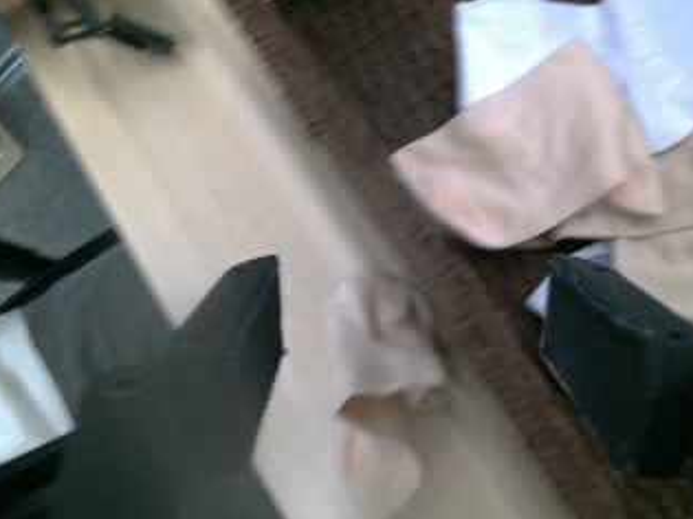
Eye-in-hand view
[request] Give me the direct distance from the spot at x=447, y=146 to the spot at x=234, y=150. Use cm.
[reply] 13.9 centimetres
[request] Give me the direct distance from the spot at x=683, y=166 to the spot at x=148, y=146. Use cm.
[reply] 31.6 centimetres
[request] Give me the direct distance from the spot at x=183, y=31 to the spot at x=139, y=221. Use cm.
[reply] 13.4 centimetres
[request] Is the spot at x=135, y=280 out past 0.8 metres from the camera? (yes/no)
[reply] no
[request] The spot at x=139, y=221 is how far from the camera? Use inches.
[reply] 12.9 inches
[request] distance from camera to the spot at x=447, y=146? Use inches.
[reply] 10.1 inches
